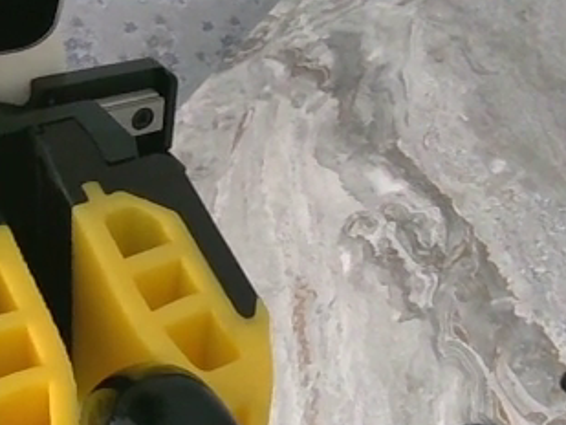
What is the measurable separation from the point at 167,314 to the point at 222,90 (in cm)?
62.2

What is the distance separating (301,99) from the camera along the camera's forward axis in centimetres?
63.2

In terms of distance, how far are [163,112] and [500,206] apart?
1.079 feet

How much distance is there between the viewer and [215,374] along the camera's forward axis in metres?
0.113

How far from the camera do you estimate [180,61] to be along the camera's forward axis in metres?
0.776

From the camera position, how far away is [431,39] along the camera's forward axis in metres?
0.572

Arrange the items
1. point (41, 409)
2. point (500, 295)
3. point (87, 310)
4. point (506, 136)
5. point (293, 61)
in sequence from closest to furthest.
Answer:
point (41, 409), point (87, 310), point (500, 295), point (506, 136), point (293, 61)

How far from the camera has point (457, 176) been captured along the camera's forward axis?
0.484 metres

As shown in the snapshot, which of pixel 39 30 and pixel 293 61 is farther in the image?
pixel 293 61

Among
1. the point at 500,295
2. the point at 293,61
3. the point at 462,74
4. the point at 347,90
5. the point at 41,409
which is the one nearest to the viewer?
the point at 41,409

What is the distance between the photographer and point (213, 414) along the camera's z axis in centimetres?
8.6

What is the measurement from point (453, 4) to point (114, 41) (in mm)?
342

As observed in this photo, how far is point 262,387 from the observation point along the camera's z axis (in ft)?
0.384

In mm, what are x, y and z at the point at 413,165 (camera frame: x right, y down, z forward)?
(89, -32, 513)

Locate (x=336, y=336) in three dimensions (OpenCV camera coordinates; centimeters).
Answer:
(3.4, 8.1, 47.2)

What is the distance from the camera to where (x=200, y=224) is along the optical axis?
128 mm

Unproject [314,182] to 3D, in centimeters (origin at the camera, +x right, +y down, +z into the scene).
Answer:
(2.3, -2.3, 56.4)

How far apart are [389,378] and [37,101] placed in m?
0.332

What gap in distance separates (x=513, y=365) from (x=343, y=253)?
5.89 inches

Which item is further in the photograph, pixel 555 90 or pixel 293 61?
pixel 293 61

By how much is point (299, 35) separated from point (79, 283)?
592mm

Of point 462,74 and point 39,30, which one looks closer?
point 39,30

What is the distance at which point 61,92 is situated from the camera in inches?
5.76
